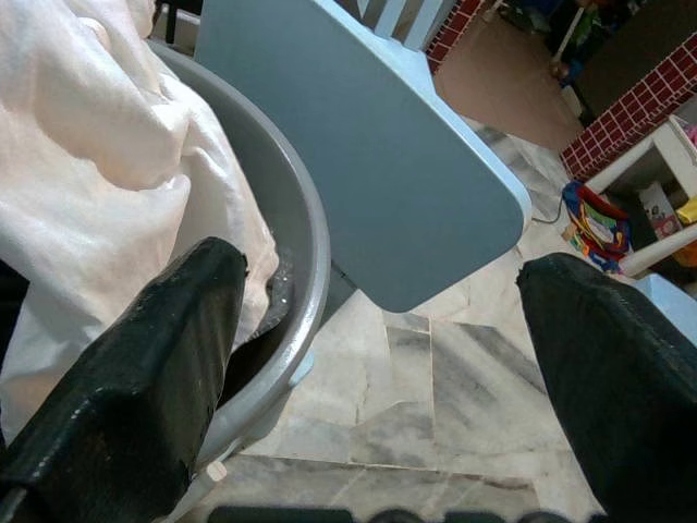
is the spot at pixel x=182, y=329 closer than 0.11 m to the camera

Yes.

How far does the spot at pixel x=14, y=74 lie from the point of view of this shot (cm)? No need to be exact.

13 cm.

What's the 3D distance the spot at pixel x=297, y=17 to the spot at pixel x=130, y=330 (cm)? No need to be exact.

38 cm.

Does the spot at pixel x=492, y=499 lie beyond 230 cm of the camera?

No.

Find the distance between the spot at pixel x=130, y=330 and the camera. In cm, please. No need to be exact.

6 cm.

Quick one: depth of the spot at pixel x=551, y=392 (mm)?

92 mm.

